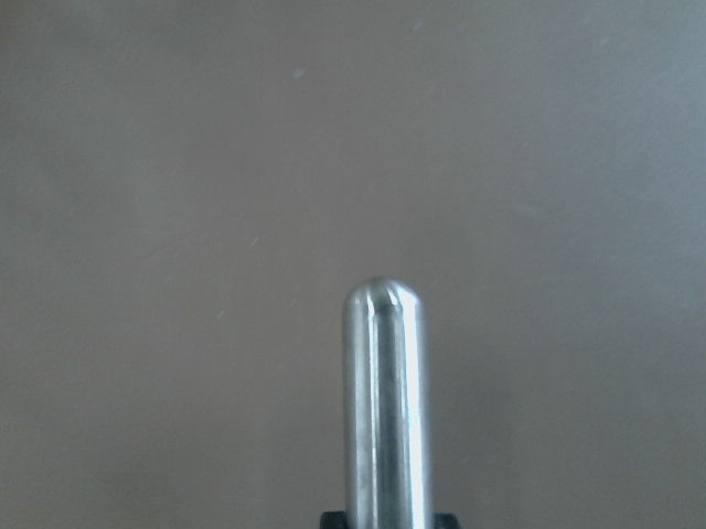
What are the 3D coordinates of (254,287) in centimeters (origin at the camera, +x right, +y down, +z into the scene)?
(-3.8, 0.7, 19.5)

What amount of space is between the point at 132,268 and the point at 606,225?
184 millimetres

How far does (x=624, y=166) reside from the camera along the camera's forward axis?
0.206 m

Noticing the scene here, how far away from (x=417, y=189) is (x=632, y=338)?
0.100 m

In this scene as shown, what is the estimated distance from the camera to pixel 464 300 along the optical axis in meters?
0.195

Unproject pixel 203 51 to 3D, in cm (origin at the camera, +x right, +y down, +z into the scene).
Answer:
(-6.2, -8.9, 21.1)

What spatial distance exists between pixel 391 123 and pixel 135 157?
0.336 ft

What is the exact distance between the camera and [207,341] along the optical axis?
19.0cm

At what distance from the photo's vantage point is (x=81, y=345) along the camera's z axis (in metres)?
0.189

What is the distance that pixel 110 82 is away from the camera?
0.208 meters

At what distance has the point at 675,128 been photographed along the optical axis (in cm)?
21.0

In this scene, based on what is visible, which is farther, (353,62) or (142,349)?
(353,62)

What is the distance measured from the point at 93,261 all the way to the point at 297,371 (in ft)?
0.290

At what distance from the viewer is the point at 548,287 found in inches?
7.75

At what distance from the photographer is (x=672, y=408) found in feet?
0.622

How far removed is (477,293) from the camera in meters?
0.196

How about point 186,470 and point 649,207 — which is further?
point 649,207

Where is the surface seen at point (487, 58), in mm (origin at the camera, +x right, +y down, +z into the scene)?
(55, -87, 213)

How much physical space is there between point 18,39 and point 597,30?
24.2 cm
